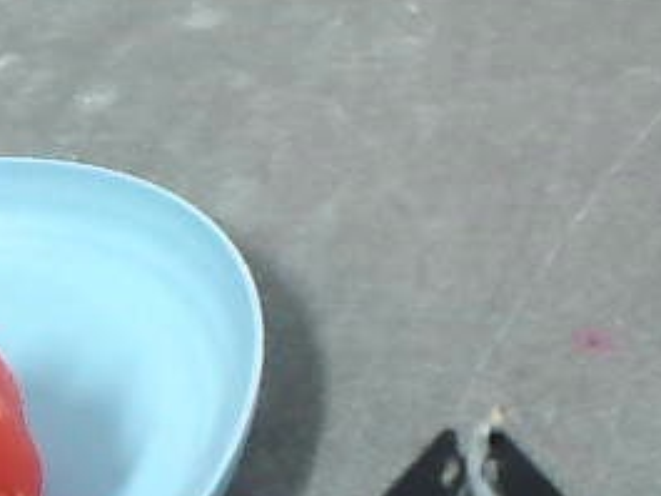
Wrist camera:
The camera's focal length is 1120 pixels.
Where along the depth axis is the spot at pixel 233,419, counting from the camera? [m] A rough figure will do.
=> 0.25 m
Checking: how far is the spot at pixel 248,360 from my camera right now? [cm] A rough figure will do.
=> 26 cm
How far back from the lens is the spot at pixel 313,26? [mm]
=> 440 mm
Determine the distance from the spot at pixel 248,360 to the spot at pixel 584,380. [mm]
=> 82 mm
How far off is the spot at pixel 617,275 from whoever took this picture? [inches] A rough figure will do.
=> 12 in
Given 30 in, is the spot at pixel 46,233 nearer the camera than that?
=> yes
